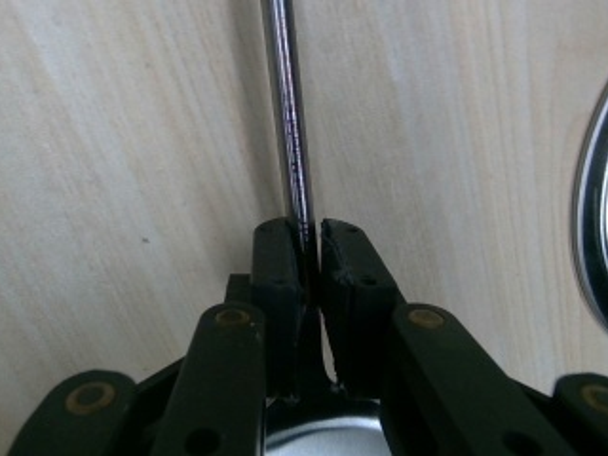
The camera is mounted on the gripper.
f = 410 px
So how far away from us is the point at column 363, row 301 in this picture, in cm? Depth: 7.5 cm.
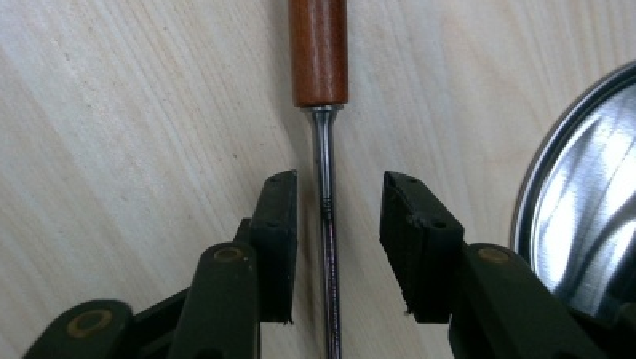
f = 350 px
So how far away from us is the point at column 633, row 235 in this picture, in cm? Depth: 16.0 cm.
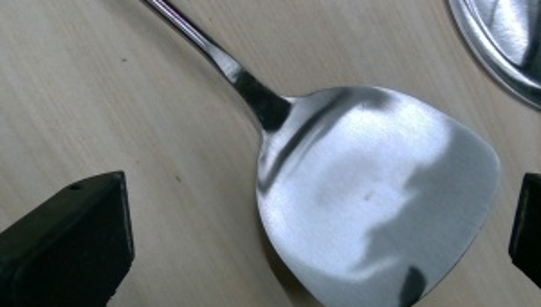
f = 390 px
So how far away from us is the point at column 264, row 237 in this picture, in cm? Depth: 16.2 cm.
